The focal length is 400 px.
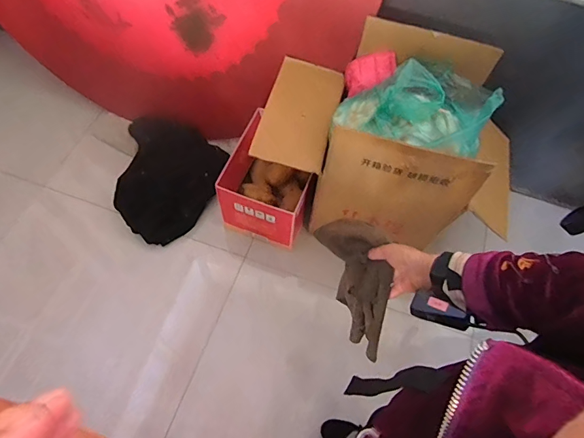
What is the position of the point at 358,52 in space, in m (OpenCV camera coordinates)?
(0.197, -0.492, 1.186)

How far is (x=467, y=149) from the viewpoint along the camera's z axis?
96.0cm

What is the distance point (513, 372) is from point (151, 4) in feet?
4.553

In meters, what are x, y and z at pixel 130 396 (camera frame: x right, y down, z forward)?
(-0.555, 0.610, 1.378)

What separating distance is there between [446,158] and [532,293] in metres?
0.531

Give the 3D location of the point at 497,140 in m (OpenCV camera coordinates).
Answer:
(0.643, -0.247, 1.256)

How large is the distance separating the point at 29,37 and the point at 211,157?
778 millimetres

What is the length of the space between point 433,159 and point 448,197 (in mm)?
152

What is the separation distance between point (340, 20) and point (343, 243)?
81.4 cm

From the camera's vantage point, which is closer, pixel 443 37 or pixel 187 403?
pixel 443 37

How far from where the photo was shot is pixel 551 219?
5.025ft

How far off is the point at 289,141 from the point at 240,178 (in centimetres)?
22.7

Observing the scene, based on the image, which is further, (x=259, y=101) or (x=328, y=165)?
(x=259, y=101)

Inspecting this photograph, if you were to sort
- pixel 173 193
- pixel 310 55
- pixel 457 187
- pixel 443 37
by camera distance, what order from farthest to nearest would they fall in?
pixel 173 193 → pixel 310 55 → pixel 443 37 → pixel 457 187

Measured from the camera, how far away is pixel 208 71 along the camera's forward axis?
1.331m

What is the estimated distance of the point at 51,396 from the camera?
0.158m

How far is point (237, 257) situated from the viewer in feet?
4.691

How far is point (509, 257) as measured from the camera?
1.544 feet

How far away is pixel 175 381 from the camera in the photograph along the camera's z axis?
129.0 cm

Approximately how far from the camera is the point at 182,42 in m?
1.289

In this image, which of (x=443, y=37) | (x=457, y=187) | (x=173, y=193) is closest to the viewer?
(x=457, y=187)

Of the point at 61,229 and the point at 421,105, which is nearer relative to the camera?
the point at 421,105

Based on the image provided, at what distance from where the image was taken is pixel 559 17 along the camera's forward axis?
1.062 m
